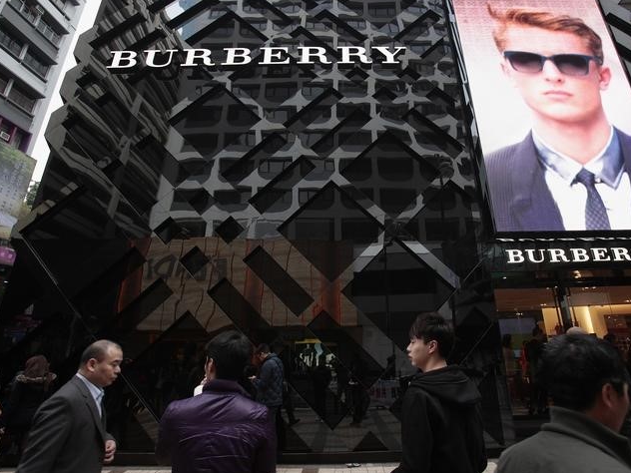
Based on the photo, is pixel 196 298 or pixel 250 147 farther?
pixel 250 147

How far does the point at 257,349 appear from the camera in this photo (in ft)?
19.9

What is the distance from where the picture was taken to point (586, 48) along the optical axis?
883 cm

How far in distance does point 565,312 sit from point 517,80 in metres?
5.74

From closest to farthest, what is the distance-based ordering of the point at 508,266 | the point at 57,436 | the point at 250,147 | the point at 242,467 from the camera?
the point at 242,467 < the point at 57,436 < the point at 508,266 < the point at 250,147

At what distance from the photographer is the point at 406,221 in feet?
24.6

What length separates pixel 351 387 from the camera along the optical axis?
6.43 metres

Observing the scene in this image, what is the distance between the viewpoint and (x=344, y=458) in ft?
19.0

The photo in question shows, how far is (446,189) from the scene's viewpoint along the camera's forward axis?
785cm

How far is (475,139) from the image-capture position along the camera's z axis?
802 cm

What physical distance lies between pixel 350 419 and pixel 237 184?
17.5ft

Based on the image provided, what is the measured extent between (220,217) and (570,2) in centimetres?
1136

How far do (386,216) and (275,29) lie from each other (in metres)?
6.85

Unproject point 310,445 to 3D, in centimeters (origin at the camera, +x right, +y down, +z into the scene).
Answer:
(-7, 347, 599)

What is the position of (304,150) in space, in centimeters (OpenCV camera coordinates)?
(-23, -199, 826)

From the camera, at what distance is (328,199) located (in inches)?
312

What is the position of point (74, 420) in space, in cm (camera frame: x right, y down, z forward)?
(-134, 103, 214)

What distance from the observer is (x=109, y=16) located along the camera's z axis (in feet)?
33.5

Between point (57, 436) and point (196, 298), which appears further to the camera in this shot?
point (196, 298)

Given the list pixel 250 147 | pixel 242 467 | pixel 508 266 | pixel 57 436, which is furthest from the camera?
pixel 250 147

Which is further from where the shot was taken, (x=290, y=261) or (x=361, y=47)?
(x=361, y=47)

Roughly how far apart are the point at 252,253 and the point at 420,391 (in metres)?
5.83

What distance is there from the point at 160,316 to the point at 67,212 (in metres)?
3.05
